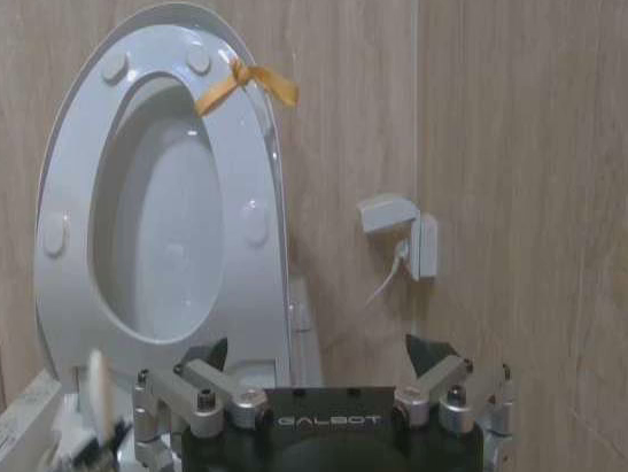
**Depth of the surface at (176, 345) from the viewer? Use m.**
Depth: 0.55 m.

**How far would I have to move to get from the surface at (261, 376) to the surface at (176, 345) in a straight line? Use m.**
0.13 m or so.

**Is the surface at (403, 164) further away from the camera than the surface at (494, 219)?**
yep

